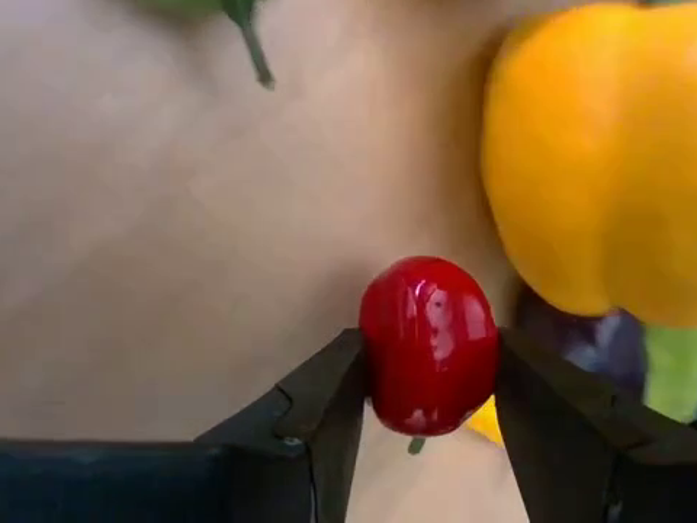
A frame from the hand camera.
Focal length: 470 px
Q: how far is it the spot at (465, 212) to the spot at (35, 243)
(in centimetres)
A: ~10.8 cm
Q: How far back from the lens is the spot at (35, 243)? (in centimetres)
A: ~7.8 cm
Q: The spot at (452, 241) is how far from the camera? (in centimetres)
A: ~14.2 cm
